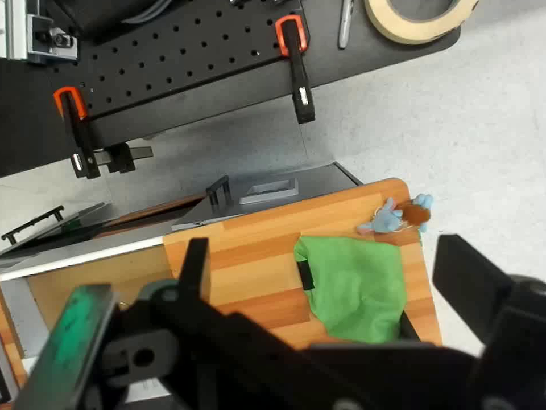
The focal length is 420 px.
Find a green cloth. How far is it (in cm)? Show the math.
Location: (356, 298)
Edges: (313, 288), (405, 291)
Size in pixels = √((405 − 313)² + (291 − 288)²) = 92 px
Physical size ≈ 13.7 cm
Depth = focal length × physical size ÷ size in pixels = 420 × 13.7 ÷ 92 = 62.5 cm
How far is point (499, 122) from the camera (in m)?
1.163
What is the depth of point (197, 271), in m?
0.127
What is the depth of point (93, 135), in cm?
51.4
